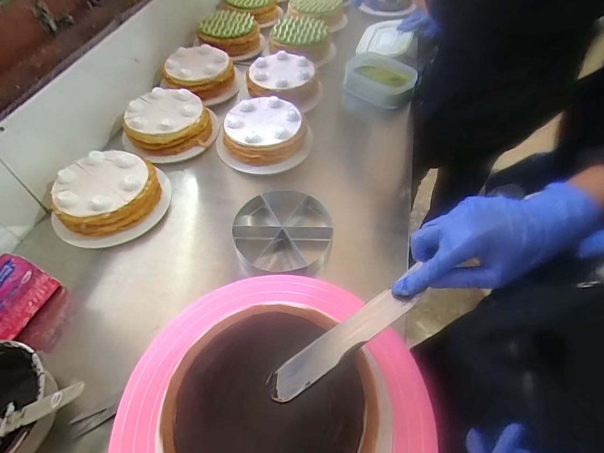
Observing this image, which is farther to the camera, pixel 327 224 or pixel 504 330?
pixel 327 224

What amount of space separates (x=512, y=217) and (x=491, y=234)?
28 millimetres

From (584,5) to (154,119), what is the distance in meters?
0.791

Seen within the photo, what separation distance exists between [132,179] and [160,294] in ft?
0.709

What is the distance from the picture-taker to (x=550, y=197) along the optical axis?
1.003ft

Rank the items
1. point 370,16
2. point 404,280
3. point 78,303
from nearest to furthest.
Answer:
point 404,280 < point 78,303 < point 370,16

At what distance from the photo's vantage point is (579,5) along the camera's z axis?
548 mm

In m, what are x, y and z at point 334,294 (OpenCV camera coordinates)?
(0.037, 0.079, 0.392)

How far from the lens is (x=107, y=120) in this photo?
30.18 inches

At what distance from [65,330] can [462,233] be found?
56.1 centimetres

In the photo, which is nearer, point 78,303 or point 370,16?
point 78,303

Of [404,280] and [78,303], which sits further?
[78,303]

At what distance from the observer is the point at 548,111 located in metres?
0.741

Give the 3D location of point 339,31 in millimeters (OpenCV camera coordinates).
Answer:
(115, -592, 1022)

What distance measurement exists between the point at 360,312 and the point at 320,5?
3.410 ft

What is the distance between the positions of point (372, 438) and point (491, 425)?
0.566 ft

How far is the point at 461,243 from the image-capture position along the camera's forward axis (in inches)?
11.35

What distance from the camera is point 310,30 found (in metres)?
0.907

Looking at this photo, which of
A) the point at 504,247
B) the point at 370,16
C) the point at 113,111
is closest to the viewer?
the point at 504,247

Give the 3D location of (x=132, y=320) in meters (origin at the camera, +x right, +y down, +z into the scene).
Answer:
(-0.258, 0.143, 0.512)

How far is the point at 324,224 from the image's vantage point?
60.9 cm

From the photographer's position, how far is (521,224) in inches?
11.27

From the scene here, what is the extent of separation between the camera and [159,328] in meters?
0.497
